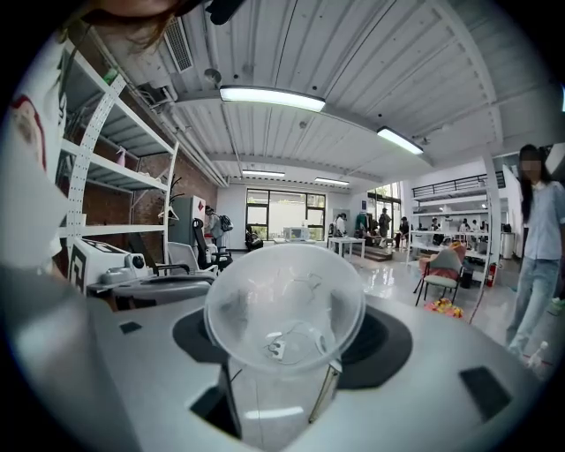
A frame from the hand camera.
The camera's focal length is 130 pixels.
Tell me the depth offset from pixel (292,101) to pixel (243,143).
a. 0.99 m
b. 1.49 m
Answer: b
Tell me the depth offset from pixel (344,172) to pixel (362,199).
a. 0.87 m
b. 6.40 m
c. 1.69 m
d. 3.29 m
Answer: c
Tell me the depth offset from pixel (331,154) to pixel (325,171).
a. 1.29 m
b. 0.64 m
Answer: b
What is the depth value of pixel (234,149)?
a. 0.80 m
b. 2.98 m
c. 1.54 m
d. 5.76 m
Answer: b
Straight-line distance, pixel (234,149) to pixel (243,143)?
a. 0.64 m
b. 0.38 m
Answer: b
